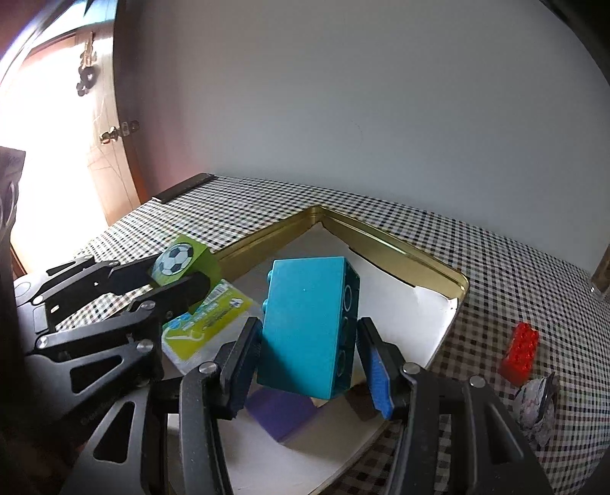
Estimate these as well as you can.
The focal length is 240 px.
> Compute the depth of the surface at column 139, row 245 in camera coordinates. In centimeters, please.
31.5
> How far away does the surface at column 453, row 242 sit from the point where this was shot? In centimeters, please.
29.3
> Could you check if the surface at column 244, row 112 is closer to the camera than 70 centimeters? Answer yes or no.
yes
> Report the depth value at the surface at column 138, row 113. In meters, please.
0.567
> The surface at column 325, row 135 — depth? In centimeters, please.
39.3
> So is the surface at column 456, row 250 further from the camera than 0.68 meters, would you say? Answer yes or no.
no
